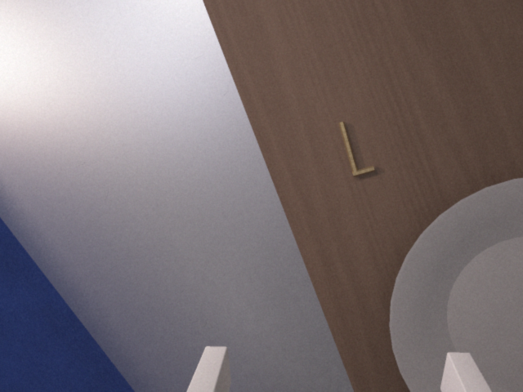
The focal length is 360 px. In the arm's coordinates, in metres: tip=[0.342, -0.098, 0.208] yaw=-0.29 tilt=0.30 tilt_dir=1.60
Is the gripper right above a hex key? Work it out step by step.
Hex key: pixel (350, 153)
Spot straight below the gripper: (343, 244)
Offset right in the image ≈ 0.006 m
Offset up in the image ≈ 0.088 m
Image right, in the arm's axes = (cos(yaw), sin(yaw)) = (cos(-0.29), sin(-0.29)) = (0.958, -0.286)
Image up, in the arm's axes = (-sin(yaw), cos(yaw)) = (0.286, 0.958)
Move = offset right · image right + offset up · image up = 0.006 · (0.958, -0.286) + 0.088 · (0.286, 0.958) = (0.031, 0.083) m
New position = tip + move = (0.342, -0.098) + (0.031, 0.083) = (0.373, -0.015) m
Distance to move = √(0.031² + 0.083²) = 0.089 m
Lined up (within 0.02 m)? 0.089 ≥ 0.02, so no
